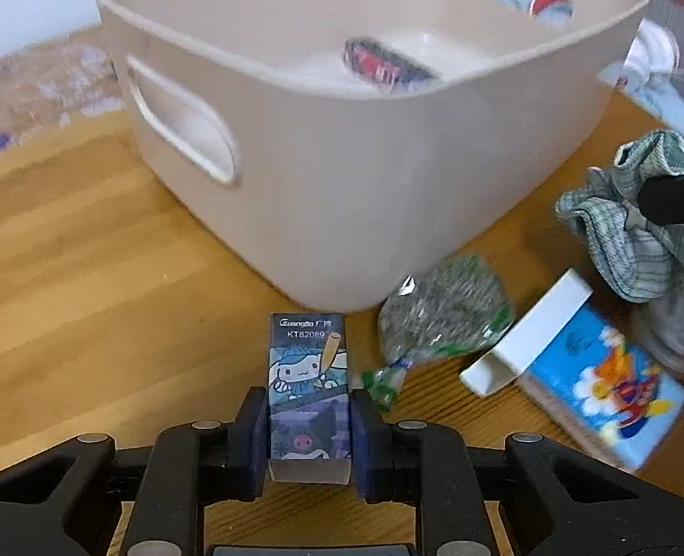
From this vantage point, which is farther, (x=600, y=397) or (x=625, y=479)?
(x=600, y=397)

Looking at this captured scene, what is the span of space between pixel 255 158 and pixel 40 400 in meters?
0.137

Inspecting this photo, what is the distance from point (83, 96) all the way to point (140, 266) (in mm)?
195

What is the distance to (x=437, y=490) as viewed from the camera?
0.258 ft

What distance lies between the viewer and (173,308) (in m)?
0.227

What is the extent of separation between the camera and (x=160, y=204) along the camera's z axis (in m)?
0.271

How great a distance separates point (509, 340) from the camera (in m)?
0.189

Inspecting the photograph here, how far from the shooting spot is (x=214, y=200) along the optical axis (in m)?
0.219

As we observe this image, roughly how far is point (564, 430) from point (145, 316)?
187 millimetres

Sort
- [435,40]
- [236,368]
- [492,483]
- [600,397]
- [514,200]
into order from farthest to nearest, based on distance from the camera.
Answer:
[435,40] → [514,200] → [236,368] → [600,397] → [492,483]

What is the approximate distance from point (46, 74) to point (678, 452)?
0.508 m

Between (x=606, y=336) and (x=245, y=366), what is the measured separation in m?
0.152

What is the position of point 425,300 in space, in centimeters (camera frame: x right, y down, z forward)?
(3.2, 0.9, 19.8)

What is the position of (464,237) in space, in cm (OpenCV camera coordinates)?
(5.7, -1.9, 23.9)

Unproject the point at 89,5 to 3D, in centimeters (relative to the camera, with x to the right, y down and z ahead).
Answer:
(-25.0, -27.5, 43.3)

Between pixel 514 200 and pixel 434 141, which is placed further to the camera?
pixel 514 200

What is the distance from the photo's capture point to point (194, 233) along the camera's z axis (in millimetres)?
258

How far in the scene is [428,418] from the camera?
20.0 cm

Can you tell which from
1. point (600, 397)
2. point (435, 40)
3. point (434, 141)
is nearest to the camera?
point (434, 141)

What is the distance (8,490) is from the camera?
0.236 feet

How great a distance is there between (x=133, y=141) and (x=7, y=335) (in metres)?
0.153

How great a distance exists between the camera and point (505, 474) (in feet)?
0.306

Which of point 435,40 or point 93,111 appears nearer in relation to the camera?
point 93,111
